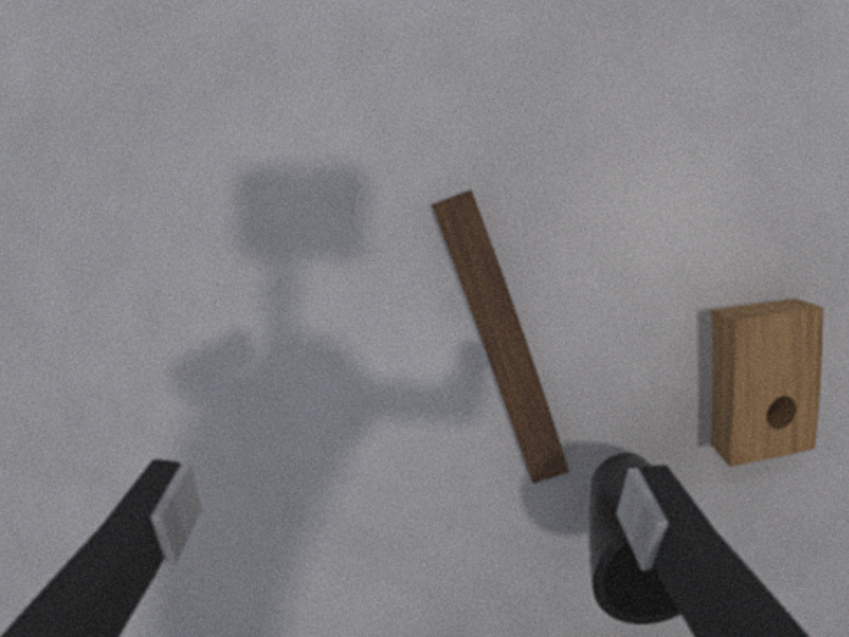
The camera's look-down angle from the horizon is 77°.
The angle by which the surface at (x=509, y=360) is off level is 0°.
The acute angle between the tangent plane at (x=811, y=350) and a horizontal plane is 0°.
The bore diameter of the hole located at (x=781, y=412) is 17 millimetres.
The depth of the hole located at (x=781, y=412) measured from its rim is 21 millimetres.
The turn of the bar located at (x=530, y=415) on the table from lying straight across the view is 69°.
